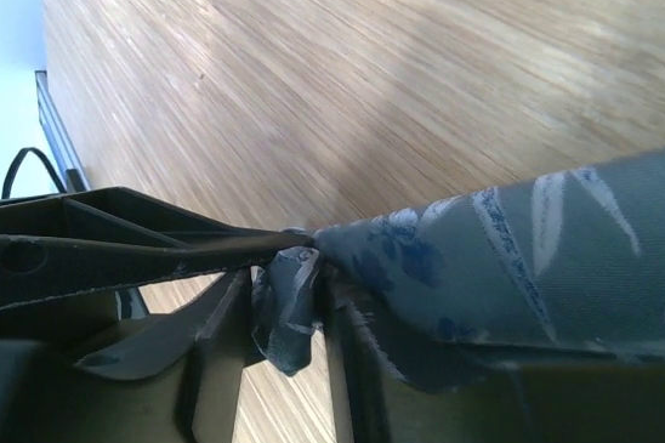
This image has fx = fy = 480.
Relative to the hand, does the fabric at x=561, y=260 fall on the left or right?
Right.

